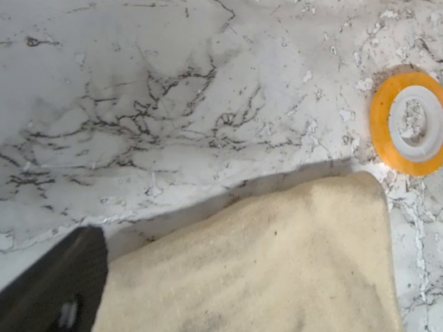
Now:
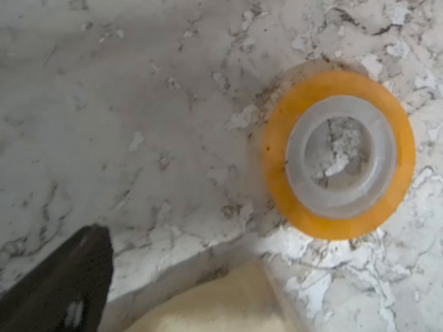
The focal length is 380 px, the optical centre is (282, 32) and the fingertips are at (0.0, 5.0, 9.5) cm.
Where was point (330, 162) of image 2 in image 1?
[404, 129]
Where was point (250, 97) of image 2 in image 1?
[370, 73]
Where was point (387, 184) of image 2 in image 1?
[438, 149]
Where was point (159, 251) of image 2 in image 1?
[304, 151]
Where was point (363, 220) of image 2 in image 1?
[422, 167]
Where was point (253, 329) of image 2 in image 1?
[366, 205]
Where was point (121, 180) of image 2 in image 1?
[294, 97]
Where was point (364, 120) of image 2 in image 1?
[428, 110]
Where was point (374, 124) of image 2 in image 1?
[433, 113]
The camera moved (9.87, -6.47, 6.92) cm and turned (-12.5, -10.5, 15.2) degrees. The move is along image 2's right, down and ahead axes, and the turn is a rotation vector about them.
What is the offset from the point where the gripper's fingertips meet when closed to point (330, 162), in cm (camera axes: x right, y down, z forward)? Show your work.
In image 1: (404, 129)
Lens distortion: small
With the camera's turn undone = (404, 129) rotated by (12.5, 10.5, -15.2) degrees = (494, 3)
Parallax in x = 494 - 330 = 164 px
Pixels from centre = 494 - 282 = 212 px
Depth = (focal length · move right - pixels from centre · move ahead) / parallax = (380 · 9.87 - 212 · 6.92) / 164 = (3750.6 - 1467.04) / 164 = 2283.56 / 164 = 13.9 cm
Right of the camera ≈ 1.7 cm
Down from the camera ≈ 4.5 cm
From the fingertips = (right, down, depth) - fingertips = (1.7, 4.5, 13.9) - (0.0, 5.0, 9.5) = (1.7, -0.5, 4.4) cm
Would closing now pinch that exact spot? no
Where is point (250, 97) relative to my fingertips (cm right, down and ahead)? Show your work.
In image 1: (370, 73)
Lens distortion: small
With the camera's turn undone = (370, 73) rotated by (12.5, 10.5, -15.2) degrees = (445, -46)
Parallax in x = 445 - 250 = 195 px
Pixels from centre = 445 - 282 = 163 px
Depth = (focal length · move right - pixels from centre · move ahead) / parallax = (380 · 9.87 - 163 · 6.92) / 195 = (3750.6 - 1127.96) / 195 = 2622.64 / 195 = 13.4 cm
Right of the camera ≈ -1.1 cm
Down from the camera ≈ 2.1 cm
From the fingertips = (right, down, depth) - fingertips = (-1.1, 2.1, 13.4) - (0.0, 5.0, 9.5) = (-1.1, -2.9, 3.9) cm
Would closing now pinch that exact spot? no
